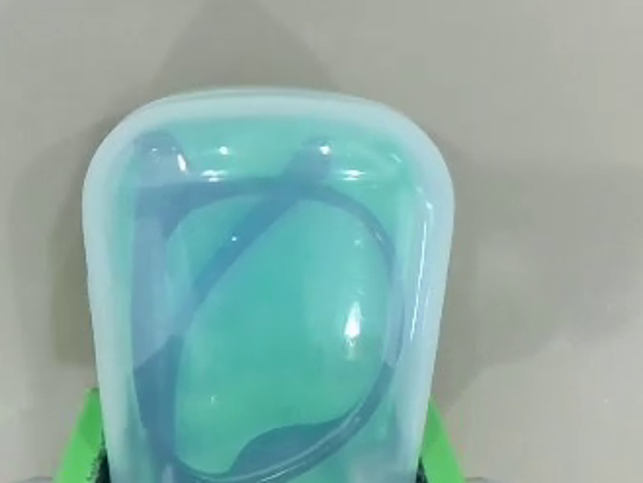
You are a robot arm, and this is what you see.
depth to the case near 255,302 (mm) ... 115
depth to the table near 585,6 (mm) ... 140
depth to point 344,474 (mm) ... 121
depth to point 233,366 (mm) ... 116
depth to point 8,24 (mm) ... 126
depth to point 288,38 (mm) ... 134
